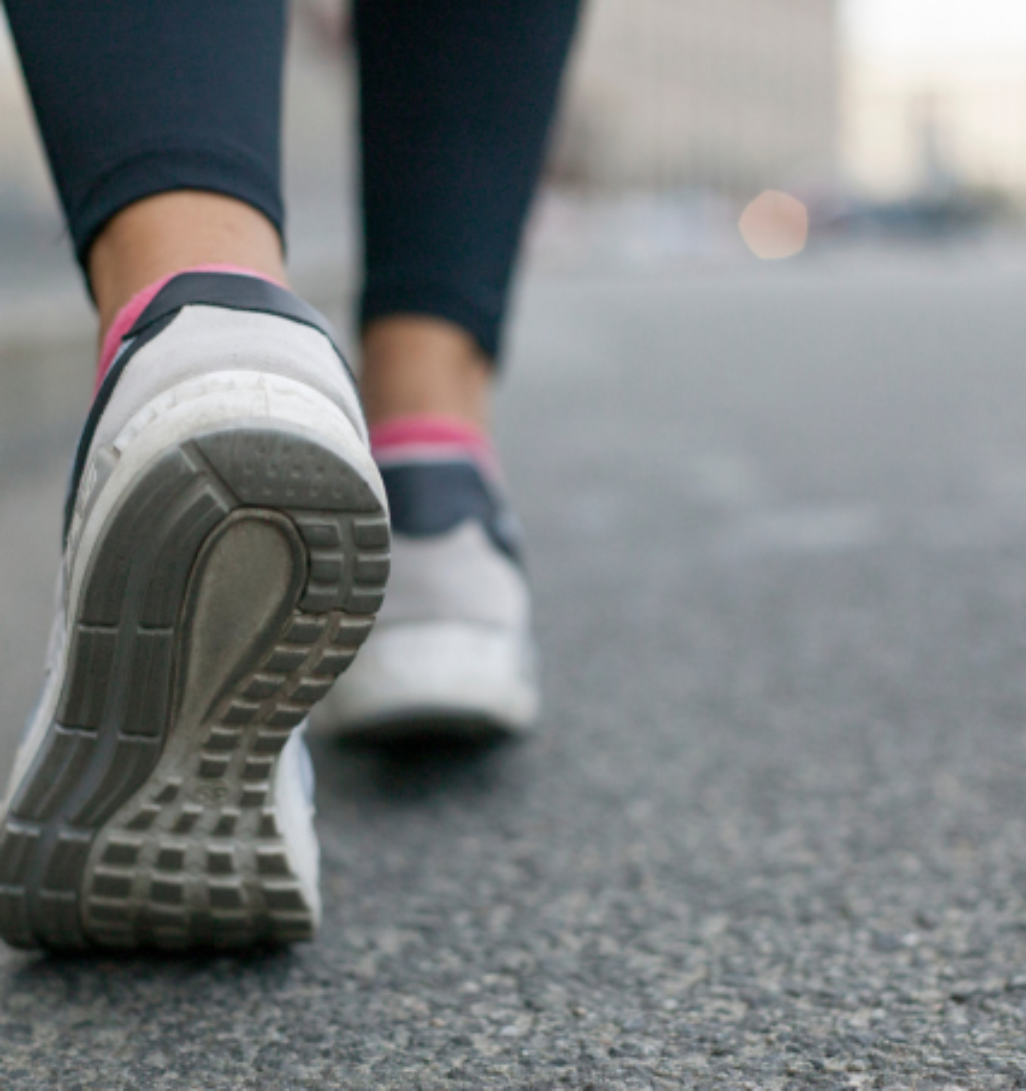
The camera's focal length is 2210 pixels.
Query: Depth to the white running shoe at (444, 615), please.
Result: 876 millimeters.
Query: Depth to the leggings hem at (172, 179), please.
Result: 684 millimeters.
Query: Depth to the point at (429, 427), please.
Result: 912 millimeters.
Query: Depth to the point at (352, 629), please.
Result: 637 millimeters.
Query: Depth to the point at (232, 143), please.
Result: 696 millimeters.
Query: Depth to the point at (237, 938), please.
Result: 692 millimeters.
